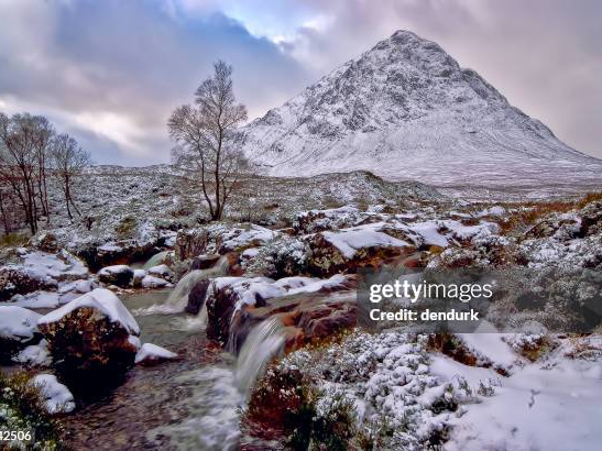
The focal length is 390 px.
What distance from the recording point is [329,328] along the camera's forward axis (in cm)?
736

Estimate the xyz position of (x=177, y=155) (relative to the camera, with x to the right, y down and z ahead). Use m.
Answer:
(-9.30, -5.27, 29.40)

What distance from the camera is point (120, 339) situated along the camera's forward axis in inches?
376

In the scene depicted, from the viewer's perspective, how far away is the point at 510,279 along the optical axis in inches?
280

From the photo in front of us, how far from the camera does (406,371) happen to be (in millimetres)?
5245

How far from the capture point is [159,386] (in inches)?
340

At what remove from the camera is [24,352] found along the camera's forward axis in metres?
9.47

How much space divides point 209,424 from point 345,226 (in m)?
13.5

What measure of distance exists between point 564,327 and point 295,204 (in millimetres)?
32827

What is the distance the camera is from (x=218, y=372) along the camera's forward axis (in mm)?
9350

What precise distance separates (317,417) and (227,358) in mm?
5335

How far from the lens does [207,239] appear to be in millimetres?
22339

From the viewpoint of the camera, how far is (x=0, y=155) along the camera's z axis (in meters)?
30.0

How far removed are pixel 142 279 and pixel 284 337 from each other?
564 inches

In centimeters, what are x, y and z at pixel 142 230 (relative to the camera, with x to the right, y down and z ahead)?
(-1103, 34, 2711)

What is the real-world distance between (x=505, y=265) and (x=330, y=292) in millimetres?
4130

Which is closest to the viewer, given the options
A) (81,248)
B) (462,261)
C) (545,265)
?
(545,265)

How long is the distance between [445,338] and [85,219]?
31287 millimetres

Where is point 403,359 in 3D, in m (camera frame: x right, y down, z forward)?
(1.42, 1.86, 5.47)

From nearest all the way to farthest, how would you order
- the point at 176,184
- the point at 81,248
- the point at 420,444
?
1. the point at 420,444
2. the point at 81,248
3. the point at 176,184

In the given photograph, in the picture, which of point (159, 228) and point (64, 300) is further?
point (159, 228)

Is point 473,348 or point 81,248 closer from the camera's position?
point 473,348

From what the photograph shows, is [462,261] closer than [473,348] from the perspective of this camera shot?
No
